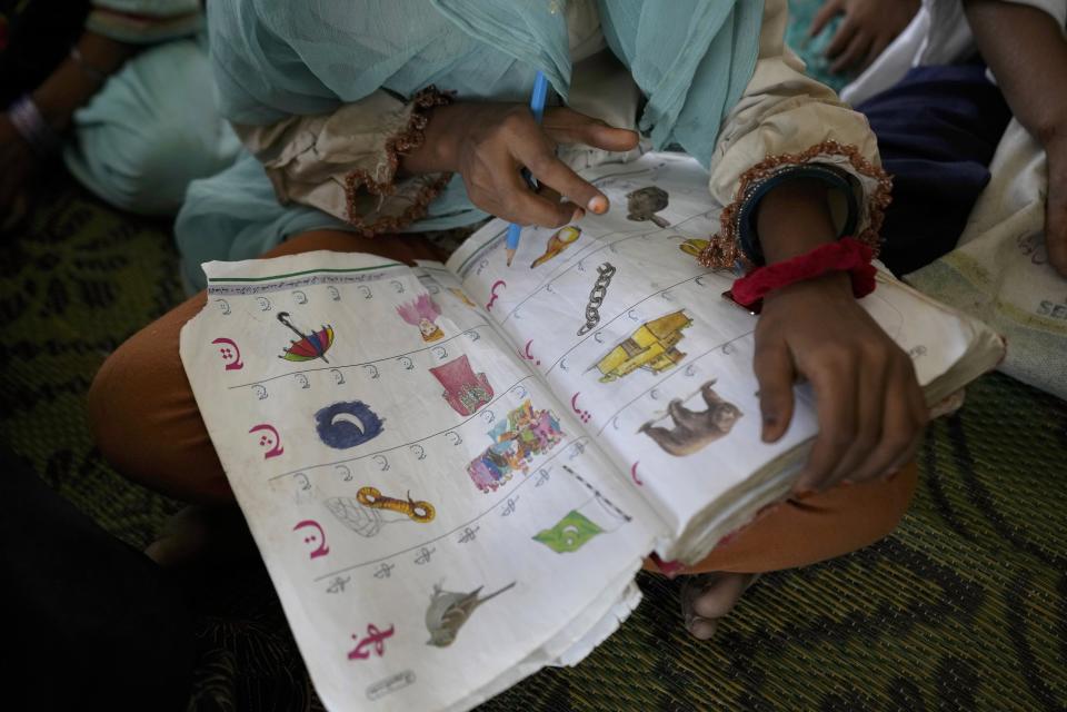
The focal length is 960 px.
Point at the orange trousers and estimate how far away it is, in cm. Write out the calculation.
Position in the image: (195, 470)
Edge pixels: (95, 381), (895, 525)
Size in the image = √((895 - 95)² + (525 - 381)²) = 813 px
Actual size ≈ 49.4 cm
Distance = focal length · actual size / size in the image = 960 · 49.4 / 813 = 58.3 cm
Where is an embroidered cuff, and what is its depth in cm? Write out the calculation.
Position in the image: (789, 168)
Edge pixels: (698, 257), (883, 170)
Size in the image = √((883 - 698)² + (257 - 170)²) = 204 px
Actual size ≈ 12.1 cm
Distance = focal length · actual size / size in the image = 960 · 12.1 / 204 = 56.9 cm
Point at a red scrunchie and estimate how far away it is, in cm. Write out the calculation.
Position in the image: (808, 269)
Edge pixels: (726, 293), (873, 256)
Size in the image = √((873 - 726)² + (293 - 256)²) = 152 px
Actual size ≈ 8.2 cm
Distance = focal length · actual size / size in the image = 960 · 8.2 / 152 = 51.8 cm
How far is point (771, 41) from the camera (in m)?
0.591
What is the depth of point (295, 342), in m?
0.581
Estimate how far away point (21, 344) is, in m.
0.863
